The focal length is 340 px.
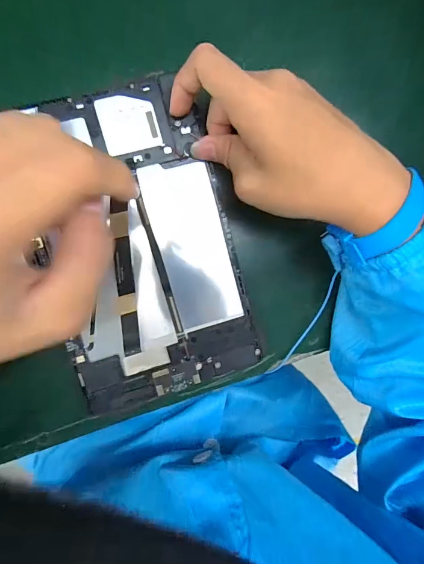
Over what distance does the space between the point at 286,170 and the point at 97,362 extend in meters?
0.202

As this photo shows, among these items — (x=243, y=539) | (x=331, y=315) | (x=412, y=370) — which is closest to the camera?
(x=243, y=539)

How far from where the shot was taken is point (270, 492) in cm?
26.0

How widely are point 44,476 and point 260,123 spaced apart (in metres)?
0.492

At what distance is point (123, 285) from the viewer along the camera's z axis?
10.53 inches

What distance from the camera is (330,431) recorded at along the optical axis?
45.2 cm

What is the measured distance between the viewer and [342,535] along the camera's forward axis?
231mm

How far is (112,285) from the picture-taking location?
0.268 meters

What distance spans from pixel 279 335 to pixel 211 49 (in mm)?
228

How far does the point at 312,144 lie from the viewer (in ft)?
0.638

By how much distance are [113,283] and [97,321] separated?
0.034 metres

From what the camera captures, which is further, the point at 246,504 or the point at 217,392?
the point at 217,392

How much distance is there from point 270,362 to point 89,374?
15.7 cm

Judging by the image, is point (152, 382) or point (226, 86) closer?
point (226, 86)

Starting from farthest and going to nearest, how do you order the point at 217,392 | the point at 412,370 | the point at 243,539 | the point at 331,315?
the point at 217,392, the point at 331,315, the point at 412,370, the point at 243,539

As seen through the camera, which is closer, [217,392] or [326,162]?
[326,162]

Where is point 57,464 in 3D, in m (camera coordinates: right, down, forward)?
(-0.200, 0.236, 0.439)

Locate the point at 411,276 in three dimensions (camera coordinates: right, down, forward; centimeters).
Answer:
(12.6, -0.4, 21.5)

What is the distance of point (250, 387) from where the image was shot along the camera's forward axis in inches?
18.41

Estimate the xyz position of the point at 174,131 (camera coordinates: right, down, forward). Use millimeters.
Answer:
(-29, -117, 264)

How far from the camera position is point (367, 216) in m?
0.200

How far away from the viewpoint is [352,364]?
286 mm

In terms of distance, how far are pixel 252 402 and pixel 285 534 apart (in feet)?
0.741
